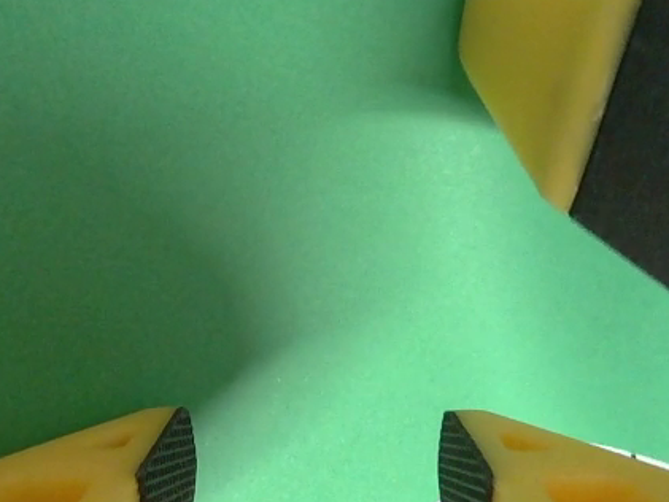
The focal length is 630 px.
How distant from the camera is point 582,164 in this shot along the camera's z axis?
0.09 metres

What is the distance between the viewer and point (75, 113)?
80mm

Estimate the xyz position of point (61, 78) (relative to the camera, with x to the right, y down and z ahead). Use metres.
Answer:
(-0.035, -0.022, 0.078)

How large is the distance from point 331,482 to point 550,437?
5.3cm

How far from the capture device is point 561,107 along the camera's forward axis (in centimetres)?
8.9

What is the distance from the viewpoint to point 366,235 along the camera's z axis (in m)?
0.12

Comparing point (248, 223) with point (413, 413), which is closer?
point (248, 223)

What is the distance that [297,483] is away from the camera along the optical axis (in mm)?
116

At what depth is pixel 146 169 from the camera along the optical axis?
3.45 inches

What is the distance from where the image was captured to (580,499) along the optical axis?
0.07 meters

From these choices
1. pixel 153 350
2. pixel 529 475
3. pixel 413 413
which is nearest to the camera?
pixel 529 475

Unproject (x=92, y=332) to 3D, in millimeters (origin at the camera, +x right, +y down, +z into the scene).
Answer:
(-34, 11, 87)

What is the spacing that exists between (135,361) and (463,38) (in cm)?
7.9

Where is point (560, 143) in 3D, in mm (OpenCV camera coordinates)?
(33, -16, 91)

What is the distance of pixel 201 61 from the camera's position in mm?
90

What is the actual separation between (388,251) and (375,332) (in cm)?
1.6

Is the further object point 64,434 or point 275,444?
point 275,444

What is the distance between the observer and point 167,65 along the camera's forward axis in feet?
0.28

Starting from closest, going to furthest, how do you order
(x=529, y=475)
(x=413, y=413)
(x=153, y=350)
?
1. (x=529, y=475)
2. (x=153, y=350)
3. (x=413, y=413)

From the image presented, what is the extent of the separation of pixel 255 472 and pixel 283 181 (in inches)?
1.95

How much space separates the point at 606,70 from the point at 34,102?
74 millimetres

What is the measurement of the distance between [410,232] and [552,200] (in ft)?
0.11
